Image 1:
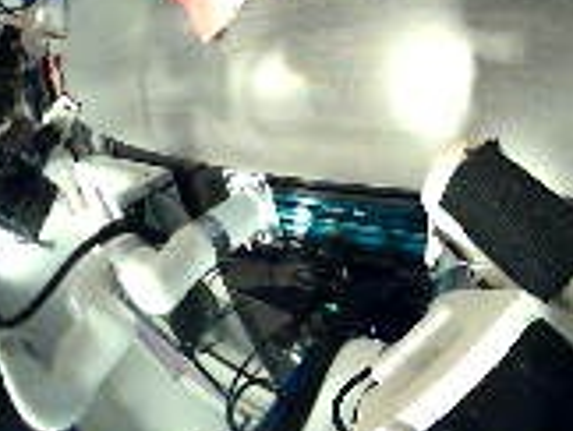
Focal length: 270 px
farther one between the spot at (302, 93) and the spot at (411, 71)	The spot at (302, 93).
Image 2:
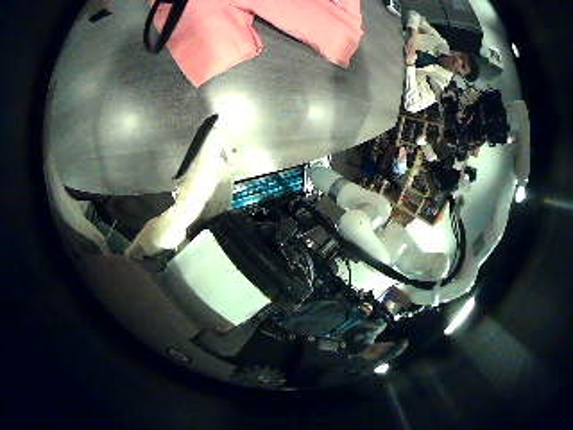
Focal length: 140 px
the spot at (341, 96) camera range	15.8 inches.
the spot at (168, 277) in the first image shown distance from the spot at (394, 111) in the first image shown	16.2 inches.
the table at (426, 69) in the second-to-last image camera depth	8.6 inches.
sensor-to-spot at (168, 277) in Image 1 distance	16.7 inches.
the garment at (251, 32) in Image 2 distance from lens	8.6 inches.
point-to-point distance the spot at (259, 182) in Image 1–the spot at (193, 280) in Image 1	9.4 inches.
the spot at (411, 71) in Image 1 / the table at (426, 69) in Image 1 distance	0.6 inches.
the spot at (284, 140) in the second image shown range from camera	13.6 inches.
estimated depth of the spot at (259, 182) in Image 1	22.6 inches.
